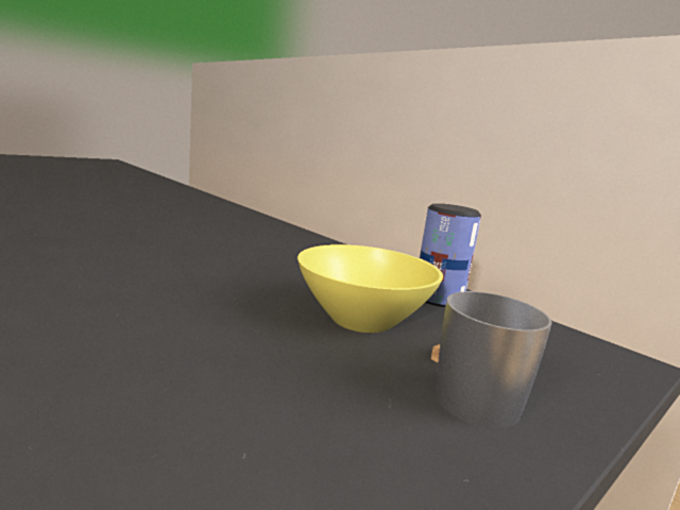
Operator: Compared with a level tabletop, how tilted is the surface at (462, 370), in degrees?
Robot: 87
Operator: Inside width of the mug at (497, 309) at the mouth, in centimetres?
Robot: 7.2
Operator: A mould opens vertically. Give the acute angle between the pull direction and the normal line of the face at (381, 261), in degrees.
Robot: 63
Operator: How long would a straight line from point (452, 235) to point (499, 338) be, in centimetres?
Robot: 24.5
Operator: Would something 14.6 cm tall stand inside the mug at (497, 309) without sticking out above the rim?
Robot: no
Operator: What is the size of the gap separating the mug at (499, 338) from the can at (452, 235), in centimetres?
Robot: 13.6
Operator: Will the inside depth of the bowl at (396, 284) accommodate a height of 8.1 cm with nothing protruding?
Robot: no
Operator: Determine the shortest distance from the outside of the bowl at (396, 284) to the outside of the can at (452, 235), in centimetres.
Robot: 3.2
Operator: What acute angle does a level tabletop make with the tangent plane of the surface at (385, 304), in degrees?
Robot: 61
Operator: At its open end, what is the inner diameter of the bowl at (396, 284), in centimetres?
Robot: 14.7
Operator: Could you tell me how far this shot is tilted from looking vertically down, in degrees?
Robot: 75
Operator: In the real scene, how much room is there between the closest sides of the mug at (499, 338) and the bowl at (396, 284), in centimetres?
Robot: 4.0
